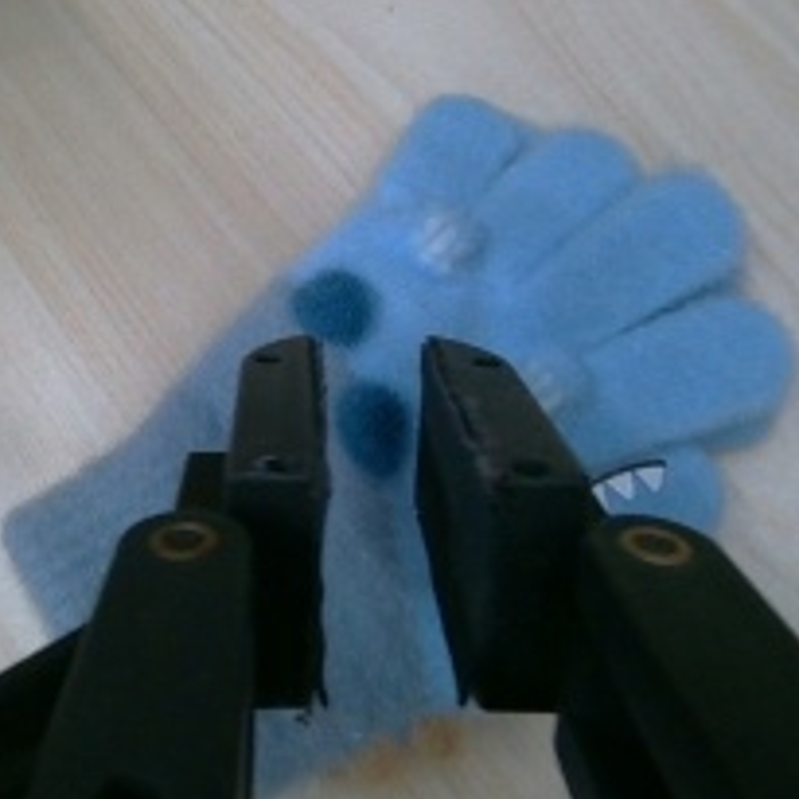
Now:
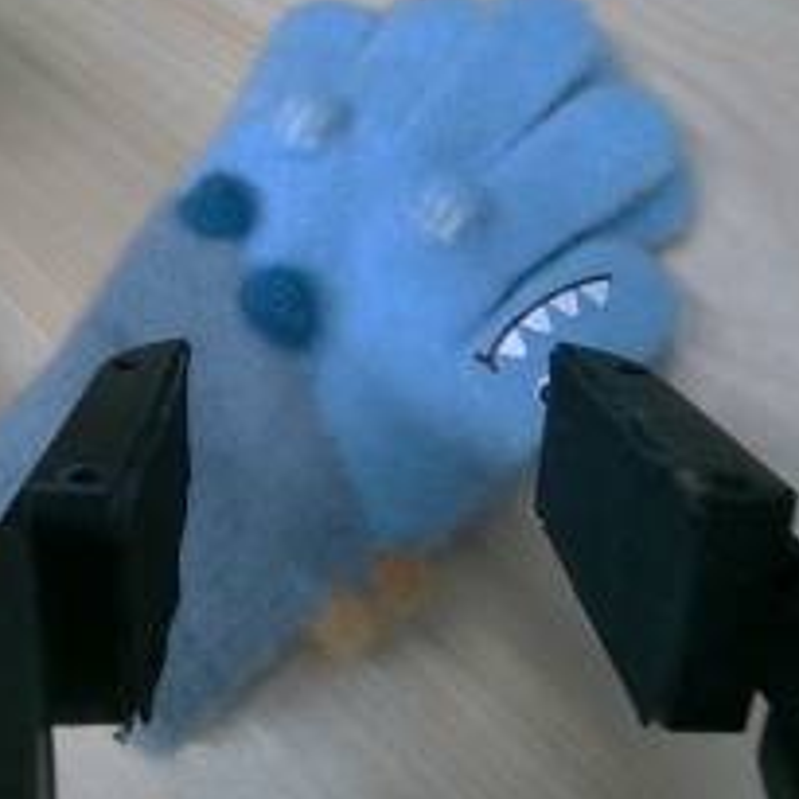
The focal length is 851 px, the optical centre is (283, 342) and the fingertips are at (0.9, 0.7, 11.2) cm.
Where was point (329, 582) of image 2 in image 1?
[373, 733]
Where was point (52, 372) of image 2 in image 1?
[137, 449]
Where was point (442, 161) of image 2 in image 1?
[556, 329]
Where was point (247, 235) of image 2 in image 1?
[359, 342]
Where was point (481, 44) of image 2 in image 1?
[629, 221]
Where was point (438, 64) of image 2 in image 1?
[580, 223]
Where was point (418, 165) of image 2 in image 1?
[534, 328]
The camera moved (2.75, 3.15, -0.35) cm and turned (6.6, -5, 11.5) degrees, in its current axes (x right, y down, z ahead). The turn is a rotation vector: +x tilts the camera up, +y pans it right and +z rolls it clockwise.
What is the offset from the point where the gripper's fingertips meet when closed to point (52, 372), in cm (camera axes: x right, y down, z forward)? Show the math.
In image 1: (137, 449)
Lens distortion: small
Corrected for the turn = (137, 449) rotated by (-6.6, 5, -11.5) degrees = (244, 568)
Shift in y = 568 - 372 = 196 px
Pixels from centre = 568 - 342 = 226 px
Depth = (focal length * move down - pixels from centre * move ahead) / shift = (851 * 3.15 - 226 * (-0.35)) / 196 = (2680.65 - (-79.1)) / 196 = 2759.75 / 196 = 14.1 cm
Right of the camera = (x - centre x) * depth / focal length = (52 - 283) * 14.1 / 851 = -3.8 cm
Down from the camera = (y - centre y) * depth / focal length = (372 - 342) * 14.1 / 851 = 0.5 cm
Offset = (right, down, depth) - fingertips = (-3.8, 0.5, 14.1) - (0.9, 0.7, 11.2) = (-4.7, -0.2, 2.9) cm
Is that point where the fingertips would close? no
